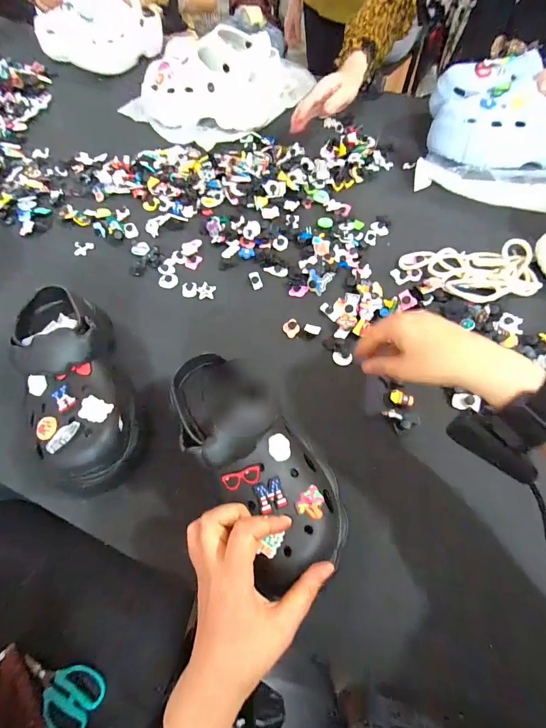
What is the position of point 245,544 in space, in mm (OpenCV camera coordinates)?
(-20, 133, 250)

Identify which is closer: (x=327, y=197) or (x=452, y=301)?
(x=452, y=301)

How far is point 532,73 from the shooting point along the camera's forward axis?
544 millimetres

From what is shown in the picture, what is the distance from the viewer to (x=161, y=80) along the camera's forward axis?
65.8 cm

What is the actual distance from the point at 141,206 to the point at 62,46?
0.579 m

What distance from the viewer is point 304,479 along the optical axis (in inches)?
12.10

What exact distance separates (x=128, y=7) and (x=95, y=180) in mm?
477

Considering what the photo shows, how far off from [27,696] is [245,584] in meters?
0.583

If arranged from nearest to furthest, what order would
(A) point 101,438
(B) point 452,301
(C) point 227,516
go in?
1. (C) point 227,516
2. (A) point 101,438
3. (B) point 452,301

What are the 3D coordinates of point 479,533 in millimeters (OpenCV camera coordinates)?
(207, 170, 339)

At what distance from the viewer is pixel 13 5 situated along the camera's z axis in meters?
1.152

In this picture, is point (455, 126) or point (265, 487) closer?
point (265, 487)

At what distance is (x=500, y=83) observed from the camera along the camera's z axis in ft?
1.834

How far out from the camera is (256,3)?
2.013m

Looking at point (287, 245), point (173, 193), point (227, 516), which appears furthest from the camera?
point (173, 193)

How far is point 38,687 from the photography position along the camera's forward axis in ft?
1.755

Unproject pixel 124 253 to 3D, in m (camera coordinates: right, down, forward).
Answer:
(-0.233, -0.173, 0.530)

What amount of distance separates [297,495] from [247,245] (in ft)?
1.278

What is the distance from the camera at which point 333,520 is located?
0.986 ft

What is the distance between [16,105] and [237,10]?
6.289 ft

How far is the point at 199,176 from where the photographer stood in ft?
1.965

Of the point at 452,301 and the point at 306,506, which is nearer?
the point at 306,506

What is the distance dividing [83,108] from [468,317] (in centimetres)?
88.8
